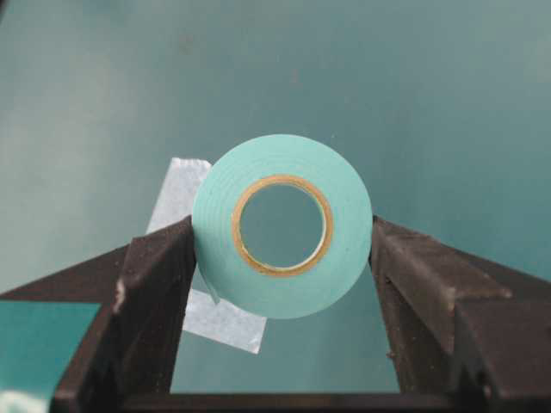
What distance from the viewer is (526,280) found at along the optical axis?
0.332ft

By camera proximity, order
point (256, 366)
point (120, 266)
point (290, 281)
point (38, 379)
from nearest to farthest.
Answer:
point (38, 379) → point (120, 266) → point (290, 281) → point (256, 366)

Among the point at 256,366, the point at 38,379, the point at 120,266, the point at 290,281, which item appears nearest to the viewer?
the point at 38,379

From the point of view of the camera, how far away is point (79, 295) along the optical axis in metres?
0.09

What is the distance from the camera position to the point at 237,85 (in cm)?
25.6

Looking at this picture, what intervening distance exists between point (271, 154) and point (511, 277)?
7.3 cm

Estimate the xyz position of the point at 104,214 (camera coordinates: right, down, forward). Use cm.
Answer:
(-7.5, 0.0, 25.1)

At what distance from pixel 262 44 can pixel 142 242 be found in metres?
0.16

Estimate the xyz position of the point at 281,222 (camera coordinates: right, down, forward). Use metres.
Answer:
(0.004, 0.003, 0.248)

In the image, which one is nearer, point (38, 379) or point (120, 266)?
point (38, 379)

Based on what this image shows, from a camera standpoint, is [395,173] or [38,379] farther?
[395,173]

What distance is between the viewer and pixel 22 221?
0.823ft

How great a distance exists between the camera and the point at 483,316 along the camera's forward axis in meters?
0.09

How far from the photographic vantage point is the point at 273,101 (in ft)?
0.83

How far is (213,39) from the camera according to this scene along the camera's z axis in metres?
0.26

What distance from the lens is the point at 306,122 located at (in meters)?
0.25

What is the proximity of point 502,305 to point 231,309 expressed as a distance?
16.7 centimetres

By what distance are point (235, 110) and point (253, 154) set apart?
0.11 metres

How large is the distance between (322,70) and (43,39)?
130 mm

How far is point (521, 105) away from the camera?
0.25m

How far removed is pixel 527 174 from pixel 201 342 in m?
0.16

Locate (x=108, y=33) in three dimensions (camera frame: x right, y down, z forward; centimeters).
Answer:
(-7.6, -8.4, 26.0)

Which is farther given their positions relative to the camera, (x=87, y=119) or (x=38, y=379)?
(x=87, y=119)
